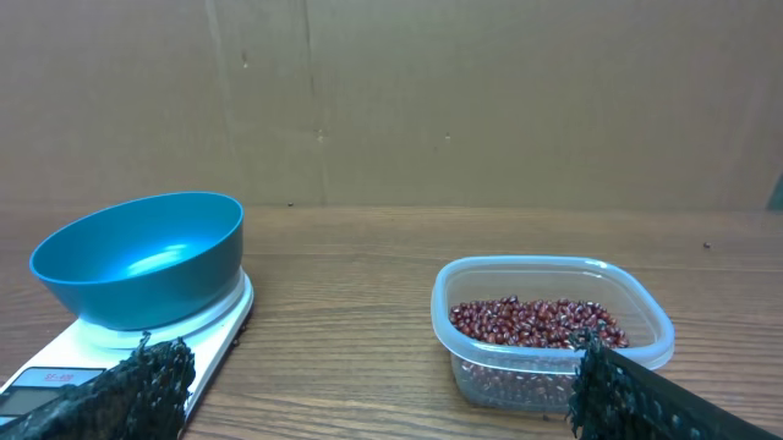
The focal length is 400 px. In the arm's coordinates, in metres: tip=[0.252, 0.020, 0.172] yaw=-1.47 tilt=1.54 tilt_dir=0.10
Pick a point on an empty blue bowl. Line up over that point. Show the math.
Empty blue bowl: pixel (137, 258)
Spot straight below the gripper: below the picture
Error right in the picture: about -0.265 m
Error up in the picture: about 0.278 m
Picture right, in the arm's axes = (cos(yaw), sin(yaw)) = (cos(-1.47), sin(-1.47)) = (0.101, -0.995)
Picture up, in the arm's axes = (-sin(yaw), cos(yaw)) = (0.995, 0.101)
Move = error right * picture right + error up * picture up = -0.265 * (0.101, -0.995) + 0.278 * (0.995, 0.101) = (0.250, 0.292) m
Goal = tip + move = (0.252, 0.020) + (0.250, 0.292) = (0.502, 0.312) m
Length of the move = sqrt(0.250^2 + 0.292^2) = 0.384 m
Lined up before the move (within 0.02 m)? 0.384 >= 0.02, so no
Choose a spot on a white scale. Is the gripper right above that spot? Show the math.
White scale: pixel (50, 383)
Spot straight below the gripper: below the picture
Error right in the picture: about -0.266 m
Error up in the picture: about 0.145 m
Picture right, in the arm's axes = (cos(yaw), sin(yaw)) = (cos(-1.47), sin(-1.47)) = (0.101, -0.995)
Picture up, in the arm's axes = (-sin(yaw), cos(yaw)) = (0.995, 0.101)
Move = error right * picture right + error up * picture up = -0.266 * (0.101, -0.995) + 0.145 * (0.995, 0.101) = (0.117, 0.279) m
Goal = tip + move = (0.252, 0.020) + (0.117, 0.279) = (0.369, 0.299) m
Length of the move = sqrt(0.117^2 + 0.279^2) = 0.303 m
Lined up (within 0.02 m)? 0.303 >= 0.02, so no
